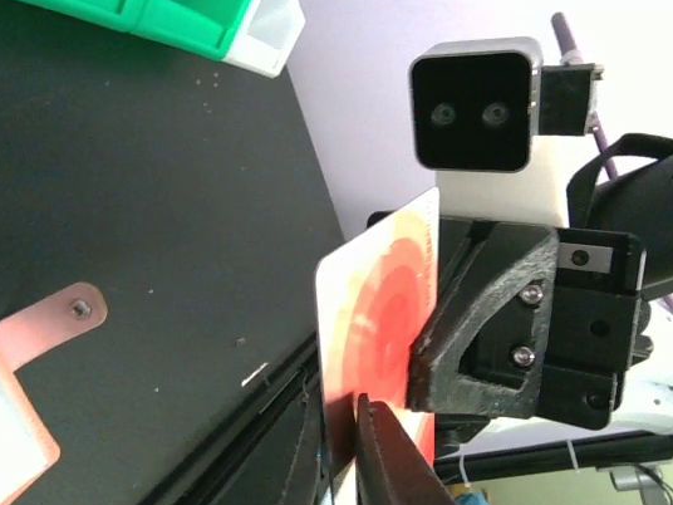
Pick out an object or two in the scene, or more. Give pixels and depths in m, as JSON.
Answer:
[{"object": "card", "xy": [372, 308], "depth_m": 0.098}]

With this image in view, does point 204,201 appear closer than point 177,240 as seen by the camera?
No

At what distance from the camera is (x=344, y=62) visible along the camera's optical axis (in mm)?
721

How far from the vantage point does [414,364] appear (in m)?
0.118

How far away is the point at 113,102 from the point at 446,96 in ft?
0.803

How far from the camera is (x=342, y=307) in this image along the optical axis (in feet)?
0.284

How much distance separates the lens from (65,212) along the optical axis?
10.43 inches

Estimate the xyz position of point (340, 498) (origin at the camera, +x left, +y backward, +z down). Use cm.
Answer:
(-0.1, -9.3, 4.7)

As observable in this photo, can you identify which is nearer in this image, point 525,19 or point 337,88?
point 525,19

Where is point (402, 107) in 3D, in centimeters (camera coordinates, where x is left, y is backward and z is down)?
(-9.5, -71.1, -20.9)

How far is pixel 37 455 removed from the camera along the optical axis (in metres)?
0.188

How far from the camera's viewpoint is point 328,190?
0.758 m

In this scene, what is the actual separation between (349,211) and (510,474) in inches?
18.37

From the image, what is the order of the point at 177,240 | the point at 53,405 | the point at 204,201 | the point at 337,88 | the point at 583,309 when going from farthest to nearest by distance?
the point at 337,88
the point at 204,201
the point at 177,240
the point at 53,405
the point at 583,309

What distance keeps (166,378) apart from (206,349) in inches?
1.85

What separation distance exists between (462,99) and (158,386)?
234mm

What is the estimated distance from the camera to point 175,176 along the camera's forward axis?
367 millimetres

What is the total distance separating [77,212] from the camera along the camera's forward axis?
0.893ft
